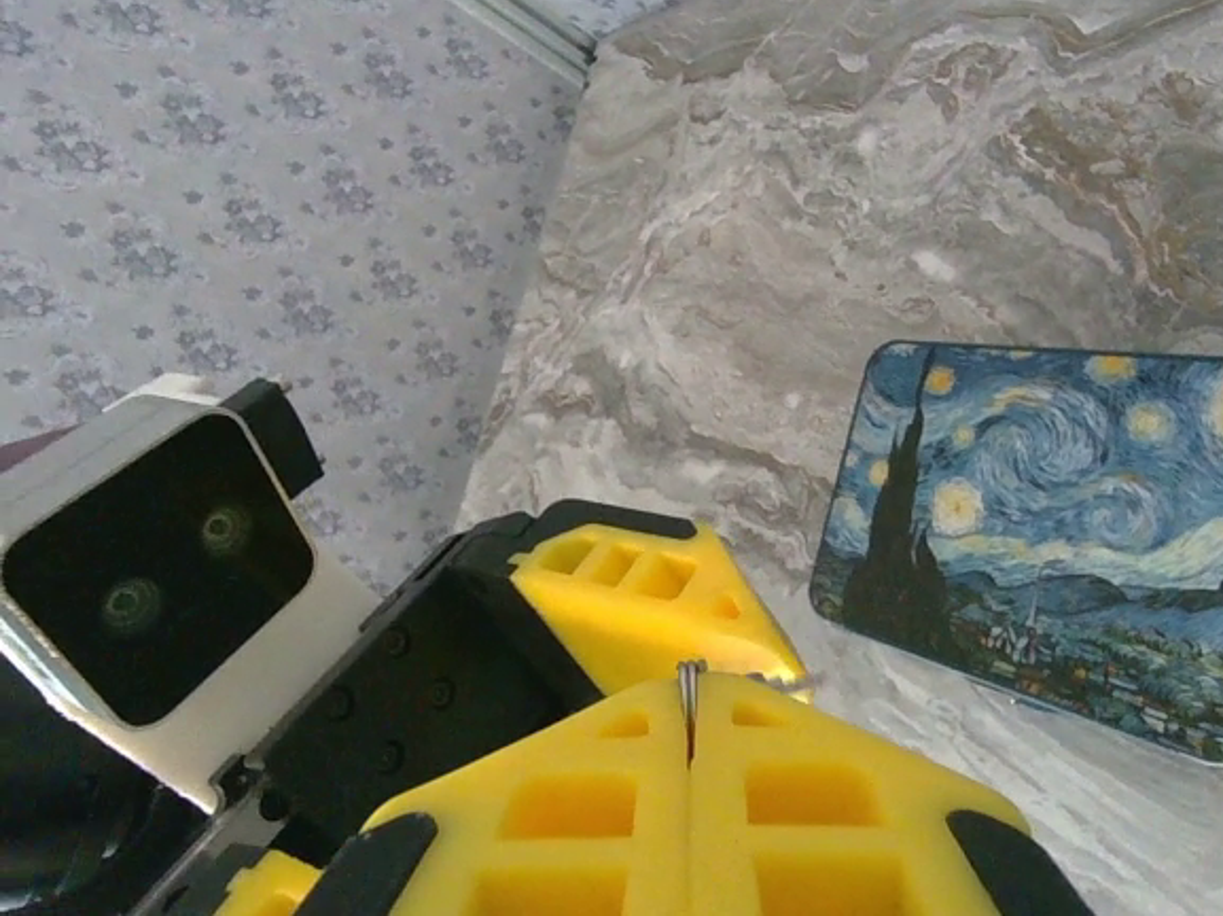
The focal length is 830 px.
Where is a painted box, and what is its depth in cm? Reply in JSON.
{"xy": [1105, 535], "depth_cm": 28.6}
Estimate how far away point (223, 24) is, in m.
0.65
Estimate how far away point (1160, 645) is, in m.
0.26
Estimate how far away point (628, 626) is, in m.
0.14
